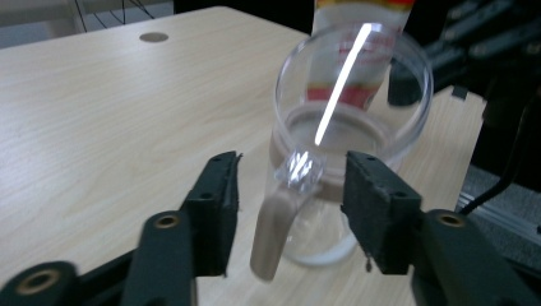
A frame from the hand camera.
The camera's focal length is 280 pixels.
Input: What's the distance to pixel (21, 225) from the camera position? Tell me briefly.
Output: Around 19.4 cm.
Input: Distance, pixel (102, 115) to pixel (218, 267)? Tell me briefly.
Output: Roughly 28.5 cm.
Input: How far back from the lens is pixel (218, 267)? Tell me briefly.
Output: Roughly 7.8 cm from the viewpoint.
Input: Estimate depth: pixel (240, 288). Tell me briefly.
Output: That's 18.3 cm.
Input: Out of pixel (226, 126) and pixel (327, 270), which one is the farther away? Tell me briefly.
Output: Pixel (226, 126).
